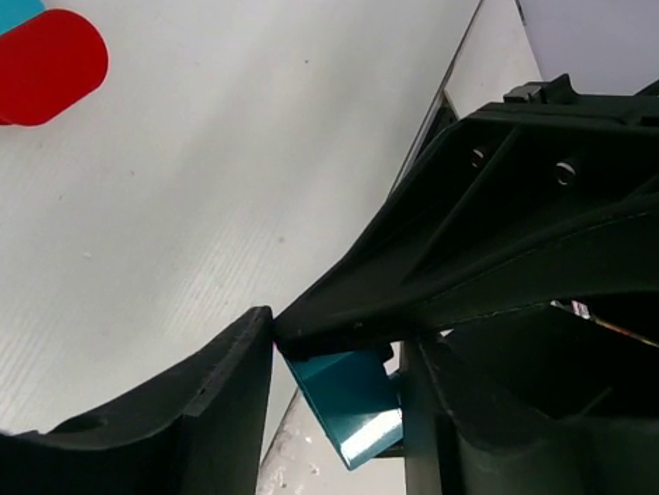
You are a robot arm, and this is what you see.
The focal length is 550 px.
- Quick one: how much further out is point (603,31) than point (269,419)?
- Depth difference is 19.2 centimetres.
- Point (343,108) or point (457,20), farther from camera?
- Point (457,20), it's more distant.
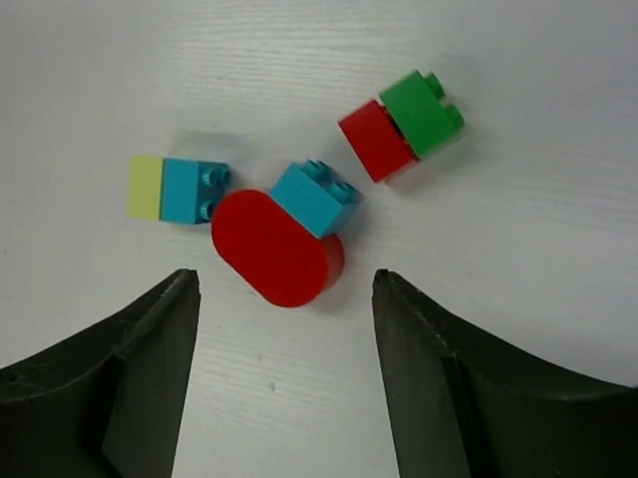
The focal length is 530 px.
- Quick one: how much further out is point (195,428) than point (527,290)?
- Depth difference is 5.6 centimetres.
- Point (175,145) or point (461,401), farther from camera?
- Point (175,145), it's more distant.
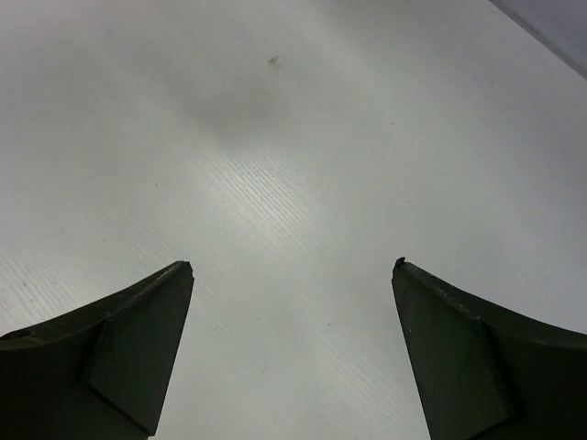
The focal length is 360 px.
- Quick one: how much further out is point (364,277) than point (510,336)?
- Depth difference is 26.1 centimetres.
- Point (174,333) or point (496,162), farther from camera?
- Point (496,162), it's more distant.
